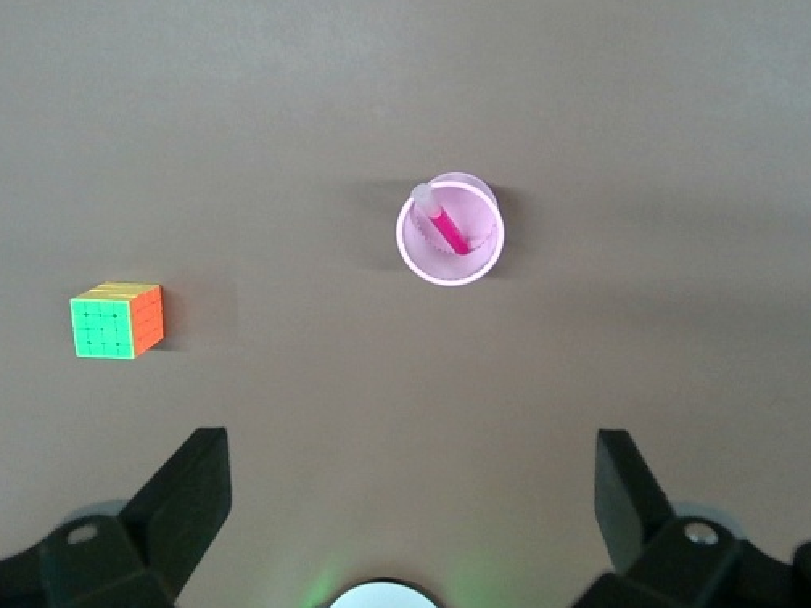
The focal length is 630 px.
side offset from the fingertips to the pink cup at 411,243: Left by 27 mm.
forward gap from the fingertips along the approach axis to the pink marker at 448,227: 411 mm.
the pink cup at 411,243 depth along approach from fingertips: 396 mm.
the pink marker at 448,227 in-plane end effector correction: Right by 6 mm; up by 32 mm.
up/down move to align with the pink cup at 411,243 (tool frame): Up by 19 mm.
